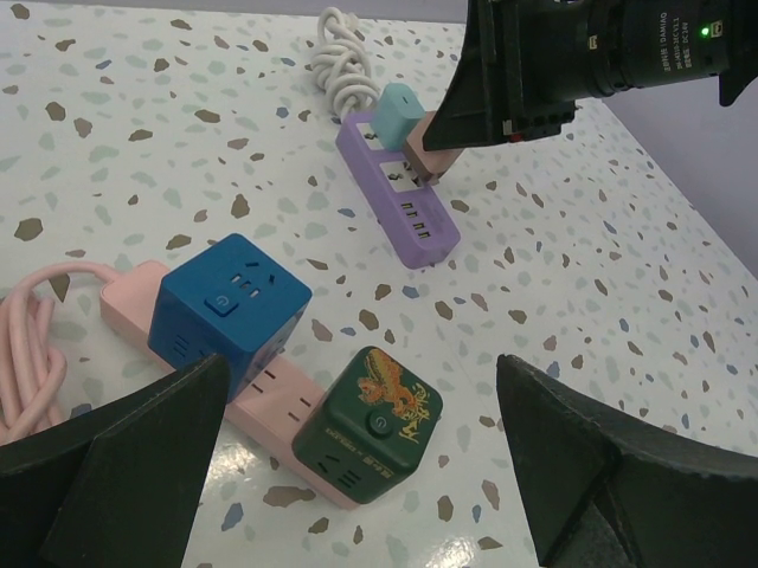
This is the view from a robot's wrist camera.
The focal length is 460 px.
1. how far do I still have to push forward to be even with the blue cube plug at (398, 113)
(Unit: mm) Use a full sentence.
Measured along the approach axis, the fingertips are short of the blue cube plug at (398, 113) by 296 mm.
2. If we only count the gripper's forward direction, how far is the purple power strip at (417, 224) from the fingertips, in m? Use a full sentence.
The along-axis distance from the fingertips to the purple power strip at (417, 224) works out to 0.224 m.
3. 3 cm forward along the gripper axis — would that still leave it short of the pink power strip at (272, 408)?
Yes.
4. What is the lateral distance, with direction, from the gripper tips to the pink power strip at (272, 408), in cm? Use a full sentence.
The lateral shift required before the jaws line up with the pink power strip at (272, 408) is 5.9 cm to the left.
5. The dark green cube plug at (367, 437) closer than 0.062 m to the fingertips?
No.
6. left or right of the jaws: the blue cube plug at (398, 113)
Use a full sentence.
To reach the blue cube plug at (398, 113), the hand has to go right.
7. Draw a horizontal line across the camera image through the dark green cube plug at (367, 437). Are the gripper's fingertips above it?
Yes.
